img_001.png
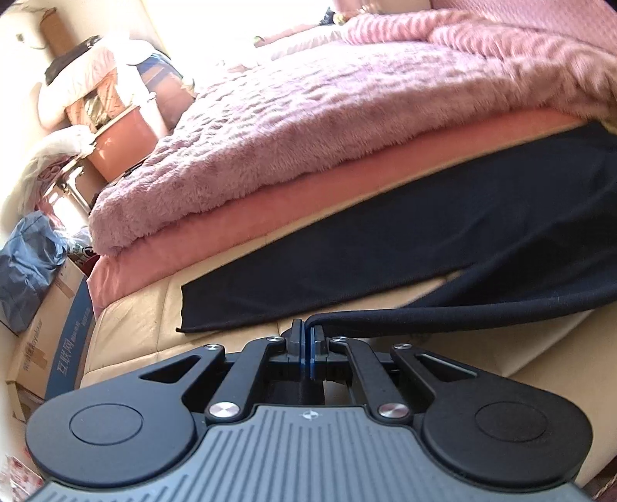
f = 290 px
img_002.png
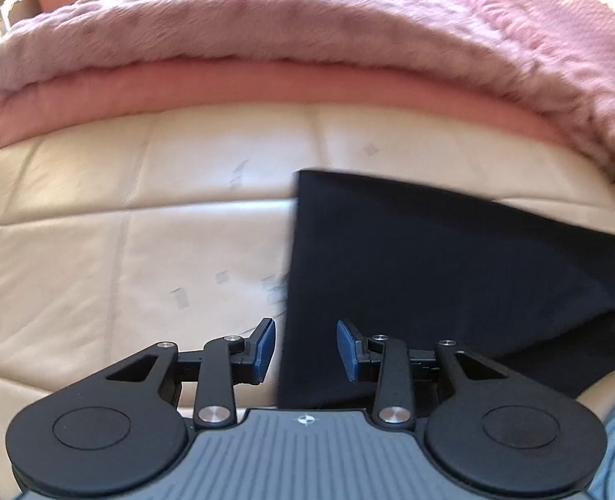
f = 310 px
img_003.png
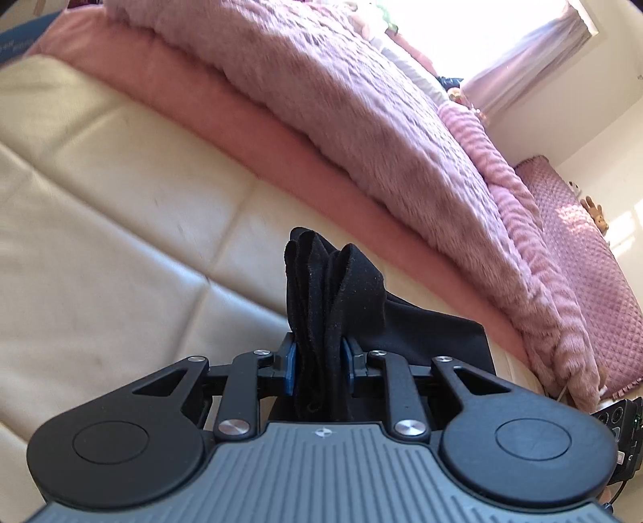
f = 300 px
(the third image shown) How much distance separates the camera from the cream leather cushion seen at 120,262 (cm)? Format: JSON {"value_cm": 18.2}
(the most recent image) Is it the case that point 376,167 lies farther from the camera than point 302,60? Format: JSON {"value": true}
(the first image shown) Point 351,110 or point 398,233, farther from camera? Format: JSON {"value": "point 351,110"}
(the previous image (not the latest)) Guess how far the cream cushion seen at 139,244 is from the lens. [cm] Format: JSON {"value_cm": 24.1}
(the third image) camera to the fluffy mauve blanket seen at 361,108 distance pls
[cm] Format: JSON {"value_cm": 35.1}
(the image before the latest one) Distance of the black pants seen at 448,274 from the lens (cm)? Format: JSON {"value_cm": 25.2}
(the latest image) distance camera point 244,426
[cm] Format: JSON {"value_cm": 6.1}
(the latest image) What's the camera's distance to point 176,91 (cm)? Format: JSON {"value_cm": 28.8}
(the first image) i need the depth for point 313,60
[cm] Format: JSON {"value_cm": 127.2}
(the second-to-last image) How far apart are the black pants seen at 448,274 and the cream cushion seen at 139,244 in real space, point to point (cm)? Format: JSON {"value_cm": 27.3}
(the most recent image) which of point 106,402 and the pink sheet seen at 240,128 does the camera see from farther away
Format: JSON {"value": "pink sheet seen at 240,128"}
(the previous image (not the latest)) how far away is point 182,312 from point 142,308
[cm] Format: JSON {"value_cm": 3.4}
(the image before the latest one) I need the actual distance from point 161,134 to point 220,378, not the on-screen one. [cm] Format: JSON {"value_cm": 32.1}
